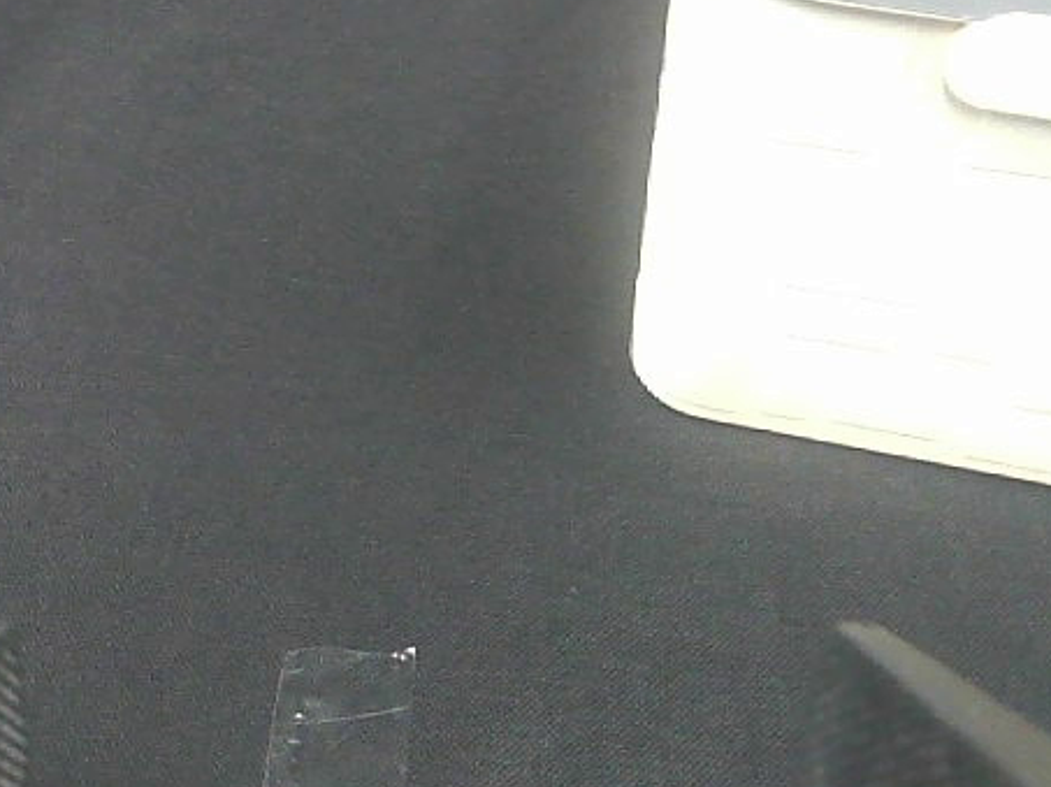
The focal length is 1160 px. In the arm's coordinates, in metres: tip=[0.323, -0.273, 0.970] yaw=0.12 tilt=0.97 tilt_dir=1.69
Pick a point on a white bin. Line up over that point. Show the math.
White bin: at (903, 237)
Spot straight below the gripper: below the image
Offset right in the image ~ 0.152 m
Offset up in the image ~ 0.196 m
Image right, in the arm's axes = (cos(yaw), sin(yaw)) = (cos(0.12), sin(0.12)) = (0.993, 0.120)
Image up, in the arm's axes = (-sin(yaw), cos(yaw)) = (-0.120, 0.993)
Move = offset right * image right + offset up * image up = 0.152 * (0.993, 0.120) + 0.196 * (-0.120, 0.993) = (0.127, 0.213) m
Target = tip + move = (0.323, -0.273) + (0.127, 0.213) = (0.450, -0.060) m
Length of the move = sqrt(0.127**2 + 0.213**2) = 0.248 m
Lined up before moving (within 0.02 m)? 0.248 >= 0.02, so no
